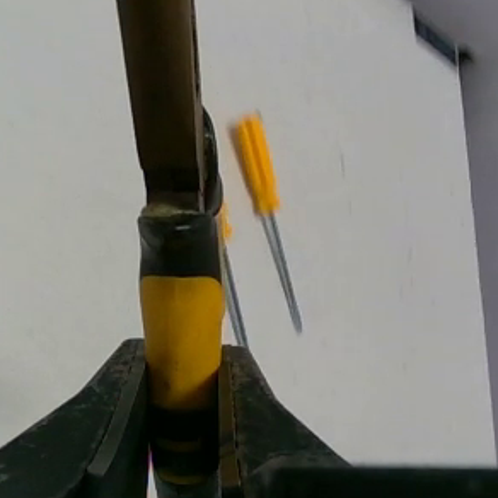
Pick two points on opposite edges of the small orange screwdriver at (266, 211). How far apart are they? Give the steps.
Real size: about 15.6 cm
Opposite edges: (245, 117), (294, 327)
Size in pixels = sqrt((294 - 245)^2 + (327 - 117)^2) = 216 px
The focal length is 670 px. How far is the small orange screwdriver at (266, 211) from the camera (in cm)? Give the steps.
Distance = focal length * real size / size in pixels = 670 * 15.6 / 216 = 48.4 cm
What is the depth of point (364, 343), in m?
0.568
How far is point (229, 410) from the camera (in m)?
0.103
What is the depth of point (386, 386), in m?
0.585
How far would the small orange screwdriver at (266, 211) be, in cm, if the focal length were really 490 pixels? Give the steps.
Distance = focal length * real size / size in pixels = 490 * 15.6 / 216 = 35.4 cm
